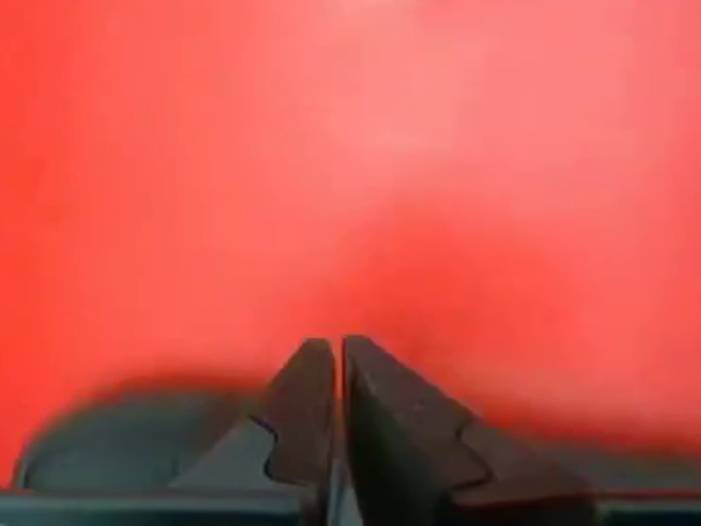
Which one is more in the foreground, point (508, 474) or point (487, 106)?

Point (508, 474)

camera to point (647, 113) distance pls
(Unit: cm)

17.2 centimeters

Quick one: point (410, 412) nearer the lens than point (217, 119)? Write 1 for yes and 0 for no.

1

